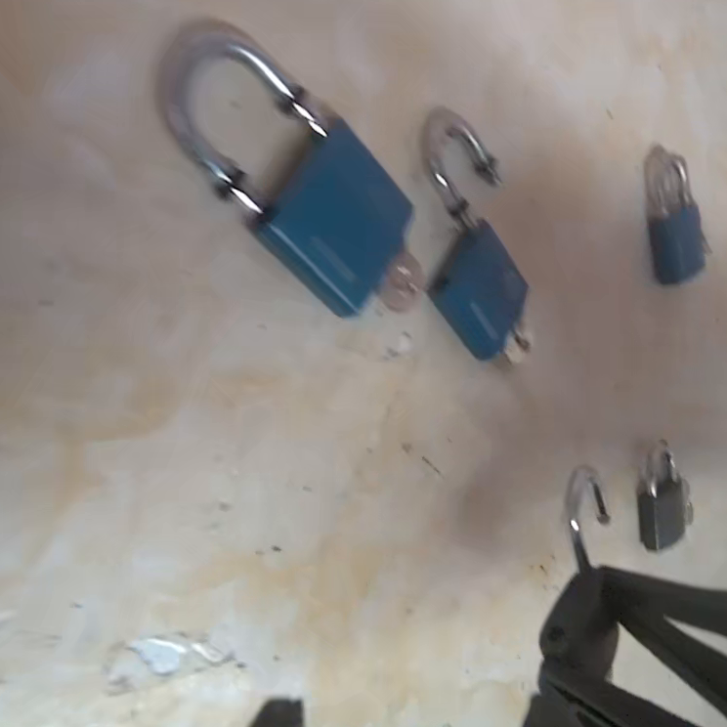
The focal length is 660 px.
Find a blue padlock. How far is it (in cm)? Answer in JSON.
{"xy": [335, 220], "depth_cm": 19.7}
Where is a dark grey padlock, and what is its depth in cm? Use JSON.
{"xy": [667, 513], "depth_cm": 35.2}
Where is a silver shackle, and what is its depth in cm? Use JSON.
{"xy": [205, 41], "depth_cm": 18.4}
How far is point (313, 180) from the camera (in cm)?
19.1
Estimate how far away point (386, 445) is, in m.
0.233
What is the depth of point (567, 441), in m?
0.306
